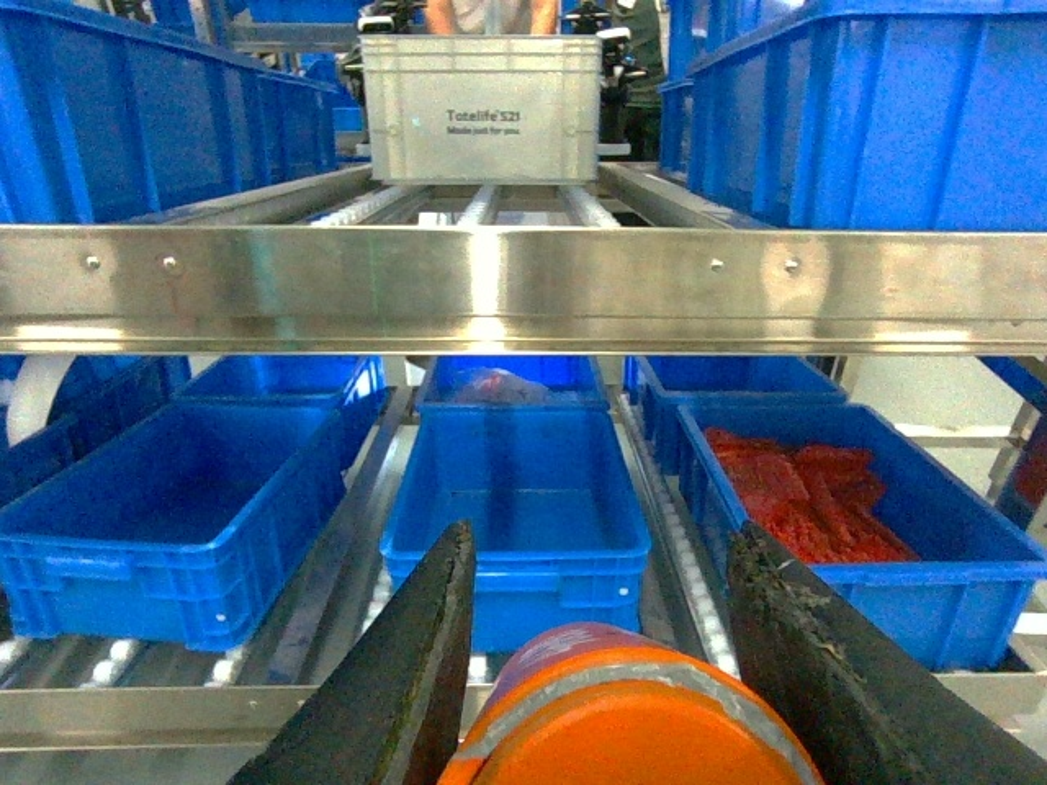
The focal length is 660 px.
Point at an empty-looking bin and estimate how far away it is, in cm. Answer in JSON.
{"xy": [522, 493], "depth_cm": 117.5}
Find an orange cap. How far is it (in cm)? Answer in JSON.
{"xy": [630, 712], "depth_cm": 6.5}
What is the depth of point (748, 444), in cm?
112.4
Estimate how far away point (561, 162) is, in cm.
110.1
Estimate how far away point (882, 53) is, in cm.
45.8
